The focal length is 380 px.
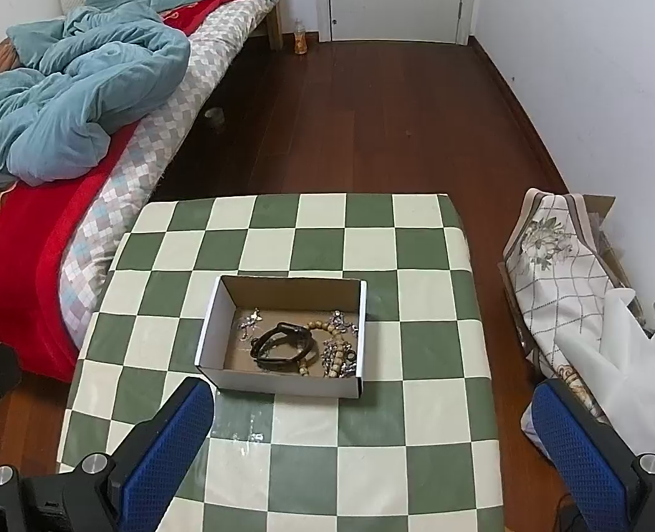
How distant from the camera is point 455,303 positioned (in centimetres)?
49.7

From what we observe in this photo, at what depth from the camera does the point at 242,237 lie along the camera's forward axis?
0.596 metres

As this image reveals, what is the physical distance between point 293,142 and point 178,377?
1.208 metres

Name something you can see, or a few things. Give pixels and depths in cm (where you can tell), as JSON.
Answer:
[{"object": "green-and-cream checked table", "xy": [313, 471], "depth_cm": 38.4}, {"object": "open cardboard box", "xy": [275, 382], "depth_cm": 40.5}, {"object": "beaded bracelet", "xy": [338, 346]}, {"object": "black band", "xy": [285, 342]}, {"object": "bed", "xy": [4, 202]}]

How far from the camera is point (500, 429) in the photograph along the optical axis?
780mm

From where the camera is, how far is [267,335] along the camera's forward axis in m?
0.468

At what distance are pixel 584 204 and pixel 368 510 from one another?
2.699 feet

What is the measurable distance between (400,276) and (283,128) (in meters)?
1.230

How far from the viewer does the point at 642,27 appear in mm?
577

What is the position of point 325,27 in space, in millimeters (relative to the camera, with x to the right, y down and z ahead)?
(-51, -1486, 2076)

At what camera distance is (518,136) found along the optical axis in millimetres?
1458

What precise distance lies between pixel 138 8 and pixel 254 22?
52.2 cm

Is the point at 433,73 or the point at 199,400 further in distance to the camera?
the point at 433,73

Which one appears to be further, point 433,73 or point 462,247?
point 433,73

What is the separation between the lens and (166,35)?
2.639 ft

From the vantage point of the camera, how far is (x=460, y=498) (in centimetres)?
34.8

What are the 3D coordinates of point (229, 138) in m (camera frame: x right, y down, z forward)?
(-0.428, -0.542, 1.553)

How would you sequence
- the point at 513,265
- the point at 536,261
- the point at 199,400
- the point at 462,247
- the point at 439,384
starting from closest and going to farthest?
the point at 199,400, the point at 439,384, the point at 462,247, the point at 536,261, the point at 513,265
